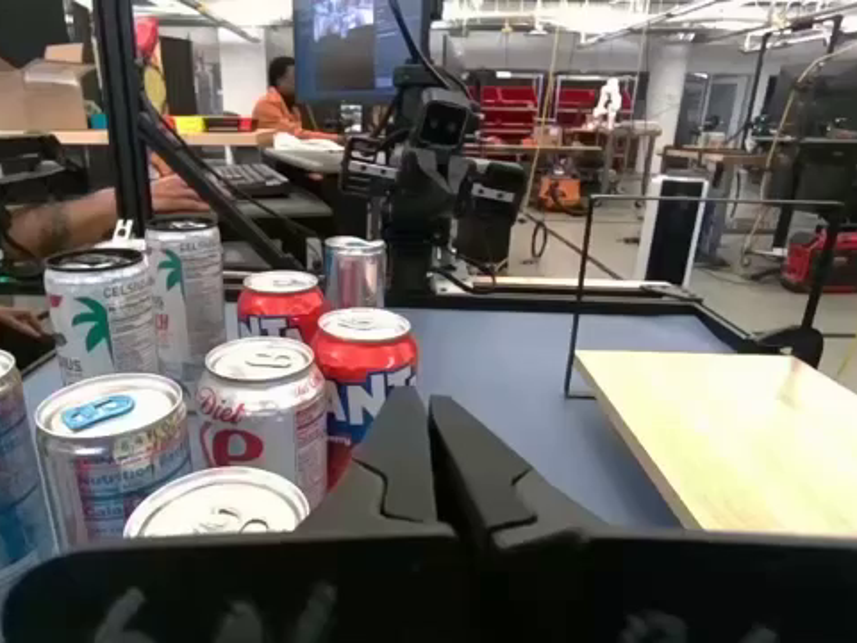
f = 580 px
Operator: After a horizontal flip of the picture, which one should I tell a viewer is the rightmost, the silver can located at (99, 279) or the silver-topped can located at (229, 499)?
Robot: the silver can
Operator: Subtracting the camera distance of the silver can located at (99, 279) from that of the silver-topped can located at (229, 499), is the result positive or negative?
Robot: negative
Operator: If this photo were mirrored left-to-right, would the silver-topped can located at (229, 499) appear on the right or left of the silver can located at (99, 279)?
Robot: left
Operator: Using a depth slice that isolates whichever of the silver can located at (99, 279) and the silver-topped can located at (229, 499) is nearer, would the slice exclude the silver-topped can located at (229, 499)?
Robot: no
